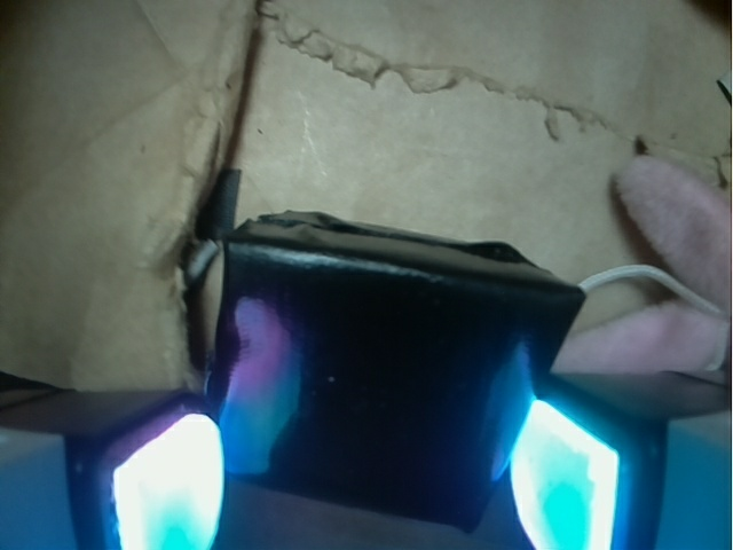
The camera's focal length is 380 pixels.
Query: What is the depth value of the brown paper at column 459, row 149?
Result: Approx. 2.9 in
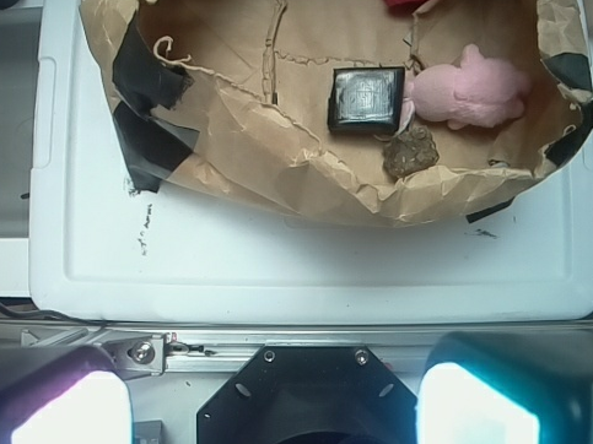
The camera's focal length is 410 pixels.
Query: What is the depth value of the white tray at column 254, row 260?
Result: Approx. 11.4 in
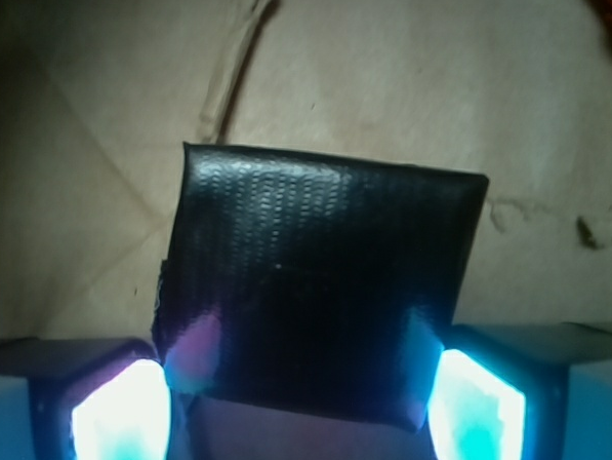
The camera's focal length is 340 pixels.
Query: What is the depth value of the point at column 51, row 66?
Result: Approx. 3.2 in
